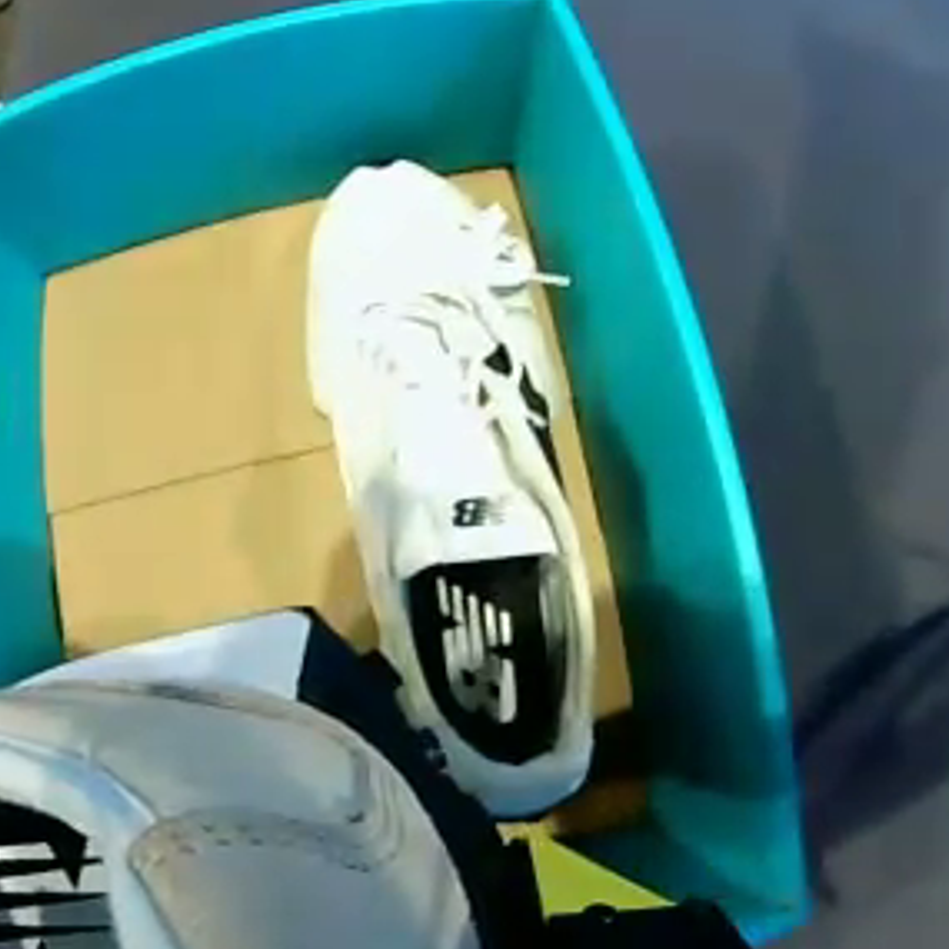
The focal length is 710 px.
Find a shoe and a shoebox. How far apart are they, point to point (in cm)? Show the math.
Shoe: at (431, 367), depth ≈ 24.8 cm
Shoebox: at (98, 467), depth ≈ 32.5 cm
Gap across the image ≈ 17.8 cm
Depth gap = 32.5 - 24.8 = 7.7 cm
Straight-line distance = √(gap across the image² + depth gap²) = √(17.8² + 7.7²) = 19.4 cm
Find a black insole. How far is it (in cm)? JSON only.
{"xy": [491, 660], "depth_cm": 28.6}
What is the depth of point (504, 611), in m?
0.288
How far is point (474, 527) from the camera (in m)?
0.225
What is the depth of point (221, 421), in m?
0.332
